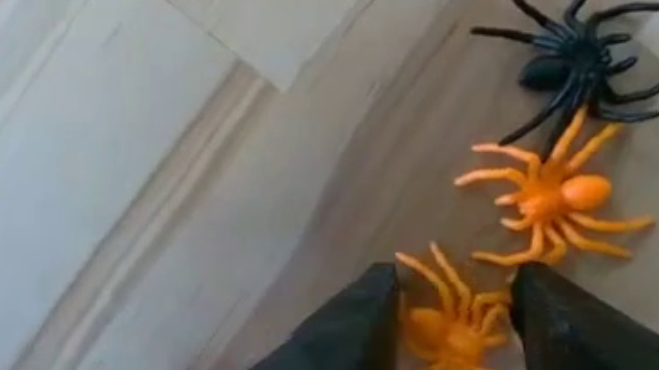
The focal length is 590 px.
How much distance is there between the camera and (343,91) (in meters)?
0.103

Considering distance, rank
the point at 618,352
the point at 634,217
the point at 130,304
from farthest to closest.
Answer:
the point at 130,304, the point at 634,217, the point at 618,352

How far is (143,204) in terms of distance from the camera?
0.369 feet

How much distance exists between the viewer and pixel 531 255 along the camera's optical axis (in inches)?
3.77

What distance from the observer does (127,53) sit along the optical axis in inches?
4.37

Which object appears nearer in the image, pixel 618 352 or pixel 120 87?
pixel 618 352

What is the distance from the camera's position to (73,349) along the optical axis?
0.118 m

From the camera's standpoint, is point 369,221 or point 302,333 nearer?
point 302,333

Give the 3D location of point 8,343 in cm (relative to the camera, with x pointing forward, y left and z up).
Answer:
(12.1, 6.1, -3.0)

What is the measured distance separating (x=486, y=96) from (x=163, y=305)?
7.0 centimetres

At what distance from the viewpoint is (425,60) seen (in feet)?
0.327

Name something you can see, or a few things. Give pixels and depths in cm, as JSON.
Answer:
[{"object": "orange spider", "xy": [452, 336], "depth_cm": 9.8}, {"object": "black spider", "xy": [576, 44], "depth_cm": 9.3}]

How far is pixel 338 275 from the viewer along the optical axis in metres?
0.106

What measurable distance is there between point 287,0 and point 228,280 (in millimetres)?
51

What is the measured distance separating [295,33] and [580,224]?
0.195ft

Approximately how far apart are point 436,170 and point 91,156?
0.063 m

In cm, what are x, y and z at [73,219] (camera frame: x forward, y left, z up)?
(11.6, 4.7, -0.6)

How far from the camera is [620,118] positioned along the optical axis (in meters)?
0.091
